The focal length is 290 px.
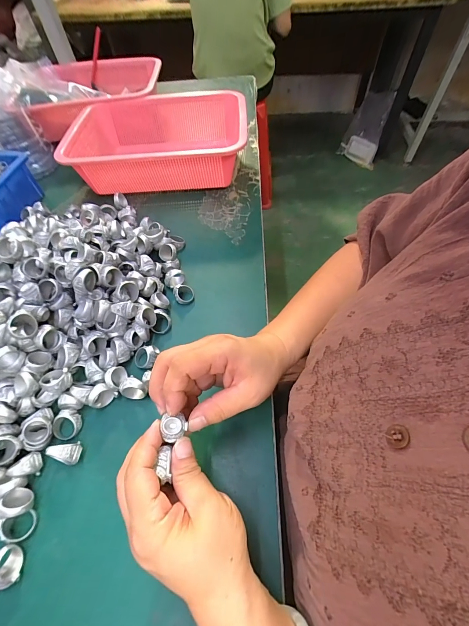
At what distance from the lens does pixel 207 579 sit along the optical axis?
172mm

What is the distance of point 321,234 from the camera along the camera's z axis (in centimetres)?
146.4

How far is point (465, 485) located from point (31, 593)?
320 mm

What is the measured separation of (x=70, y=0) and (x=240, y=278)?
5.441 ft

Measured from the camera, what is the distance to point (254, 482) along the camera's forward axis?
0.265 meters

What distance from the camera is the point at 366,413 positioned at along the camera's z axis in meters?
0.178

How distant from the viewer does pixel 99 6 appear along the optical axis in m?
1.141

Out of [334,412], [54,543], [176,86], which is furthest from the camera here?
[176,86]

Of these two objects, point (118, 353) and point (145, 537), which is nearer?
point (145, 537)

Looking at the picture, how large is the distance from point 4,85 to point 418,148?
7.029 feet

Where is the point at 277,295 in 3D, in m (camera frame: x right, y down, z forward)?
(0.183, -0.075, 1.238)

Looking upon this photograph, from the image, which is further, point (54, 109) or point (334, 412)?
point (54, 109)

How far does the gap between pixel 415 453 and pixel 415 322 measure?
7.4 cm

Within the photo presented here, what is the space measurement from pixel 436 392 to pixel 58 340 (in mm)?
349

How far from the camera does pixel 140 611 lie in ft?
0.725

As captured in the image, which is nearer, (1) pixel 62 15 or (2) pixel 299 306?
(2) pixel 299 306

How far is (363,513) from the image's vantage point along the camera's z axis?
0.153 meters

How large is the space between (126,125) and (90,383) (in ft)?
1.682

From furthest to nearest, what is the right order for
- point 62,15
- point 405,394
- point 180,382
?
point 62,15, point 180,382, point 405,394

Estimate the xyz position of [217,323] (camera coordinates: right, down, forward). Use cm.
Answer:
(-2.2, 1.3, 36.5)

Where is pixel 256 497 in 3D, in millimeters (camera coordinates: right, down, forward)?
(19, 165, 258)

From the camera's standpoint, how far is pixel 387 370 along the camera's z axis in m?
0.177

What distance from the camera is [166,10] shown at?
3.435 feet
